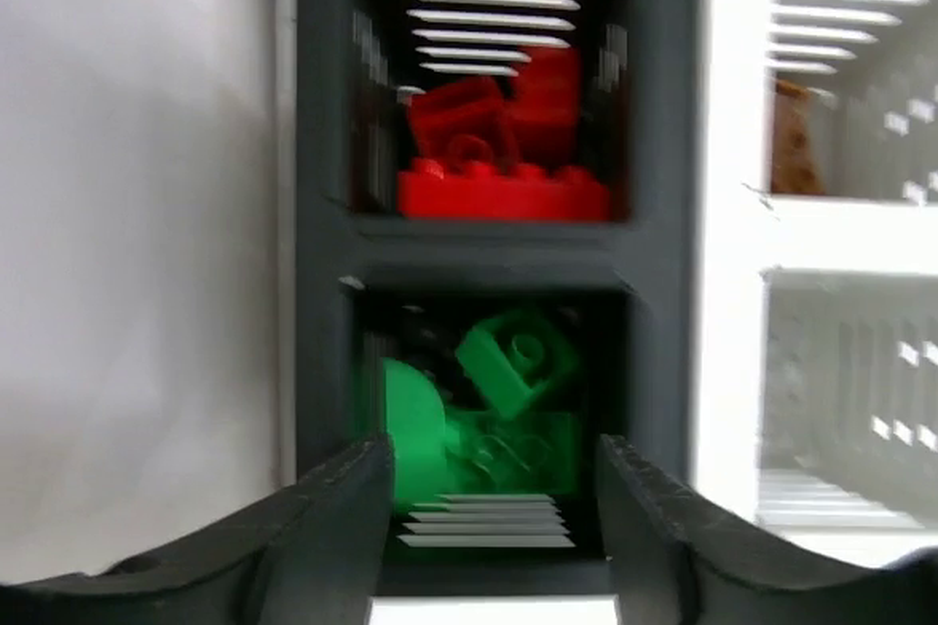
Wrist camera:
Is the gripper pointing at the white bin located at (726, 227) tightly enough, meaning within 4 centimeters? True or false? False.
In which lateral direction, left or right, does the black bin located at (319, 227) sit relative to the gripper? Left.
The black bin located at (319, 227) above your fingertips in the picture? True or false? True.
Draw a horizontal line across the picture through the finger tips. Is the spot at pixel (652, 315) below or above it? Above.
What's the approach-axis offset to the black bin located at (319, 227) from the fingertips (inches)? 2.0 inches.
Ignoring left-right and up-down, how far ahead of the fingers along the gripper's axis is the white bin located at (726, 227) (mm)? 55 millimeters.
